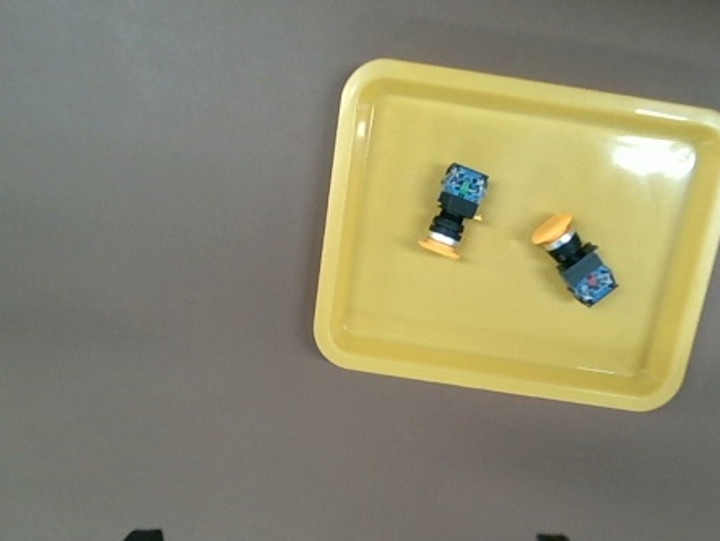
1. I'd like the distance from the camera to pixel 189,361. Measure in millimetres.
603
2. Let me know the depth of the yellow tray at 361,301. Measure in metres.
0.581
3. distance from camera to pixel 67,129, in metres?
0.582
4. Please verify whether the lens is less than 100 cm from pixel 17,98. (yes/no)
yes
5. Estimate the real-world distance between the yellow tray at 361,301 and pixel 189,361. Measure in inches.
6.9
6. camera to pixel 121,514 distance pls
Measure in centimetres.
63.1
